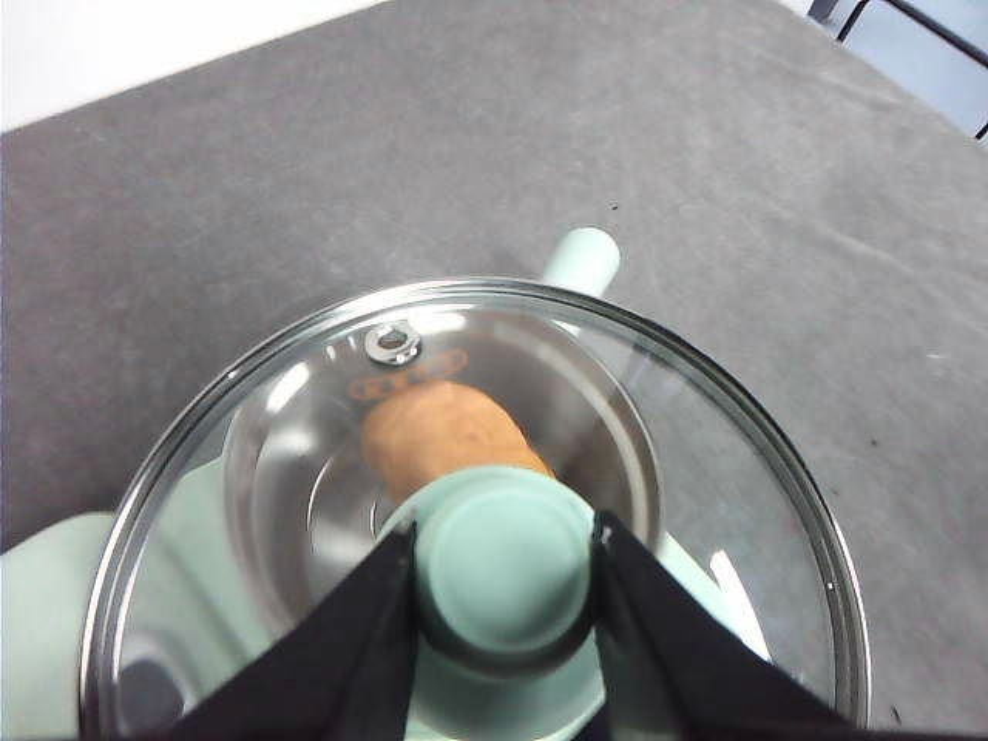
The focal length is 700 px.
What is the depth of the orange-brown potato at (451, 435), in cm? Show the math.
Physical span ~ 3.9 cm
Edge pixels: (363, 452), (514, 424)
Span in pixels = sqrt((514 - 363)**2 + (452 - 424)**2) = 154 px
Distance = focal length * physical span / span in pixels = 700 * 3.9 / 154 = 17.7 cm
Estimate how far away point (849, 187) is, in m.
0.60
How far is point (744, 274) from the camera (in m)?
0.53
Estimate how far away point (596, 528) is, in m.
0.11
